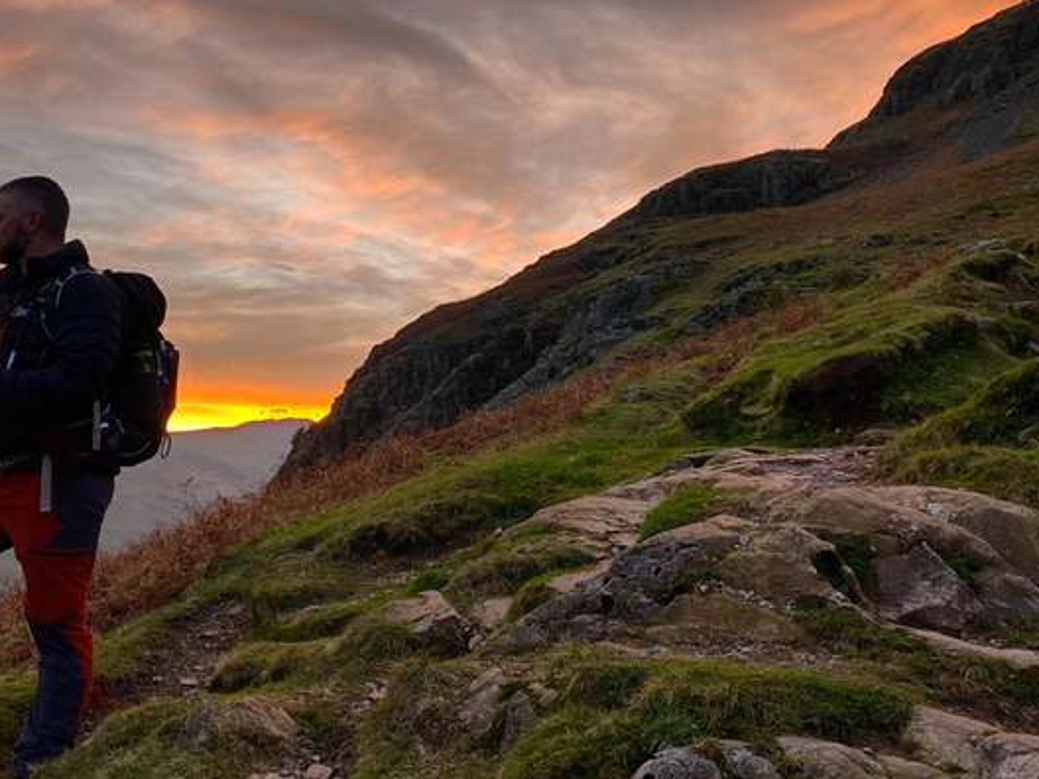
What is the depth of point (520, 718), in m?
3.943
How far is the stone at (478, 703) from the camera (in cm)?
428.9
